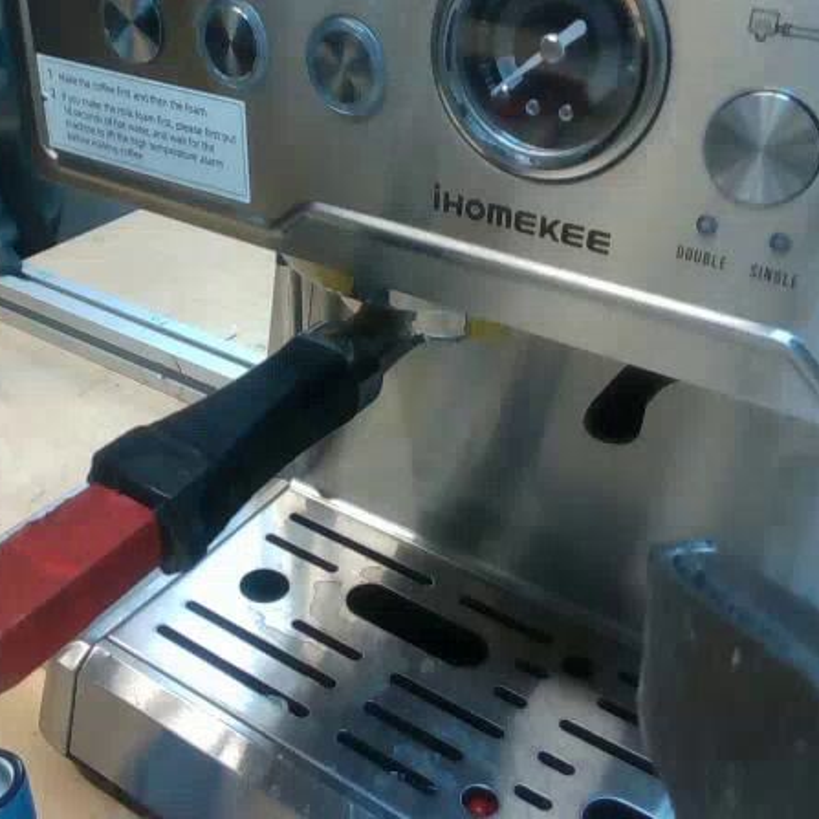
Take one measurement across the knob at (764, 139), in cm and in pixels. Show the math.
Actual size ≈ 2.0 cm
Endpoints: (764, 90), (764, 207)
Size in pixels = 207 - 90 = 117 px
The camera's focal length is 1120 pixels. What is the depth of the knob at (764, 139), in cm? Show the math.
Depth = focal length · actual size / size in pixels = 1120 · 2.0 / 117 = 19.1 cm
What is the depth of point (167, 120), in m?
0.274
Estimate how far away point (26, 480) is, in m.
0.573
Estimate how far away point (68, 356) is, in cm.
67.8
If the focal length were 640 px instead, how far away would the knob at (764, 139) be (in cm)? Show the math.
Depth = focal length · actual size / size in pixels = 640 · 2.0 / 117 = 10.9 cm
